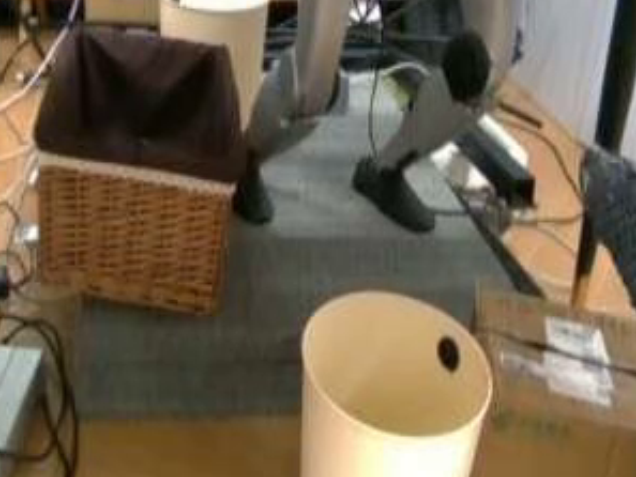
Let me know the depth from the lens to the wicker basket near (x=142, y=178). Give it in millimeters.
1025
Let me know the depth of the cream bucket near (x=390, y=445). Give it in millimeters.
787
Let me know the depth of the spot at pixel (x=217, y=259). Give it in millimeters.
1107
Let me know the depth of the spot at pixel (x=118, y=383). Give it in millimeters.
1100
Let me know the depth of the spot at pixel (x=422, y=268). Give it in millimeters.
1345
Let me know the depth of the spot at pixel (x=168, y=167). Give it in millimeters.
1026
